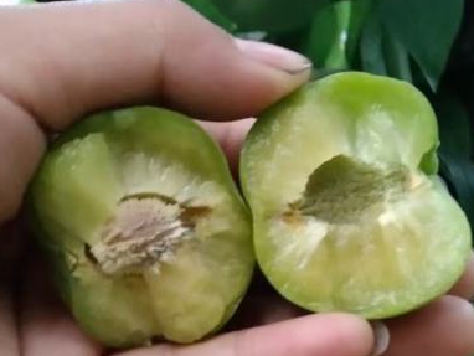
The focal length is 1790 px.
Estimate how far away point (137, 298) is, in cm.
32.3
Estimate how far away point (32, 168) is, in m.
0.328
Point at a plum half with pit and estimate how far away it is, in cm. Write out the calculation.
Pixel: (353, 197)
Edges: (307, 84), (397, 314)
Size in the image = sqrt((397 - 307)^2 + (314 - 84)^2) = 247 px
Actual size: about 4.4 cm
Distance from the camera = focal length * actual size / size in the image = 1790 * 4.4 / 247 = 31.9 cm
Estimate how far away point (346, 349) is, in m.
0.301
